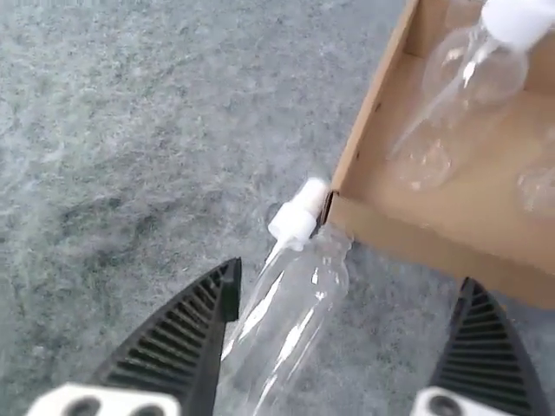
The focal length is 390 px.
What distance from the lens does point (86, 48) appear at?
11.50 inches

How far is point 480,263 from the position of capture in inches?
7.44

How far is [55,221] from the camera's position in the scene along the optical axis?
23.3 cm

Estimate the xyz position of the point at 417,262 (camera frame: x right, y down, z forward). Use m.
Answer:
(0.072, 0.029, 0.214)

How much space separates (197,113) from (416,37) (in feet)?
0.519

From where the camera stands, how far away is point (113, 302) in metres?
0.214

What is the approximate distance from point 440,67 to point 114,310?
20.4 cm

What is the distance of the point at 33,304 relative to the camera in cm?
21.4

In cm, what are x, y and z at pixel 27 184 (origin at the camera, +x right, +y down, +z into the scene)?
(-16.1, -1.5, 24.4)

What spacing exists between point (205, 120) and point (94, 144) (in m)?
0.073

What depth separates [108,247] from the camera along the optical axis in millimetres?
227

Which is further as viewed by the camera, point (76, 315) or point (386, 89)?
point (386, 89)

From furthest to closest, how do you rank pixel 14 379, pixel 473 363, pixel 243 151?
pixel 243 151, pixel 14 379, pixel 473 363

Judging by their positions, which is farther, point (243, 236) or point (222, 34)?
point (222, 34)

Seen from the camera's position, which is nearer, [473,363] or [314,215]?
[473,363]

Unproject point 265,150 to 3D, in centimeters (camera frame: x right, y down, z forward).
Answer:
(-1.3, -3.8, 25.3)

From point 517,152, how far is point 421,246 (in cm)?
11.2

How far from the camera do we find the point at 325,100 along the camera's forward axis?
0.887 feet

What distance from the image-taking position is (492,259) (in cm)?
18.2

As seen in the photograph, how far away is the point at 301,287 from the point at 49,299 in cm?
13.8

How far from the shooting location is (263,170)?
246 mm

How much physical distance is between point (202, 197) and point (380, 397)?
147mm

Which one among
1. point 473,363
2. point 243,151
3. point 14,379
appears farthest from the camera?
point 243,151
